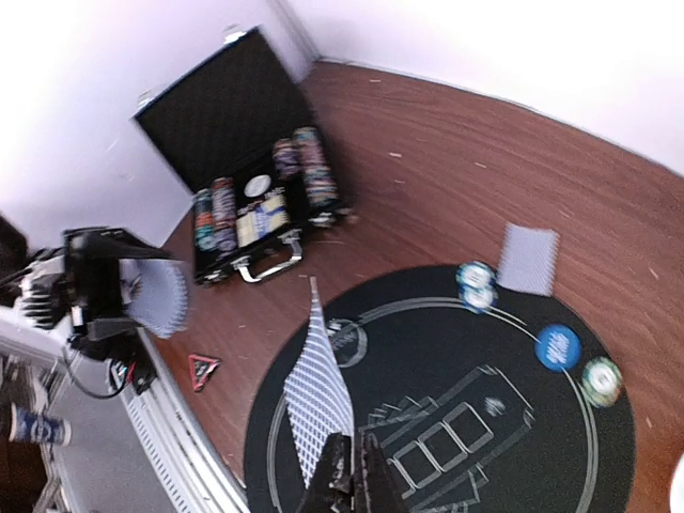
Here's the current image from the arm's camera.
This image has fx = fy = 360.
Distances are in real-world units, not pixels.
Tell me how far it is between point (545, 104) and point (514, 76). roughly 0.063 meters
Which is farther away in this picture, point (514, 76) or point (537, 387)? My answer is point (514, 76).
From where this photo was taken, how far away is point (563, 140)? Maybe 0.443 meters.
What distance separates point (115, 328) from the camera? 0.273 meters, roughly.
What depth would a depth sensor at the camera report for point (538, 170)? Roughly 0.443 meters.
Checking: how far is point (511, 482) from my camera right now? Roughly 0.302 meters from the viewpoint.
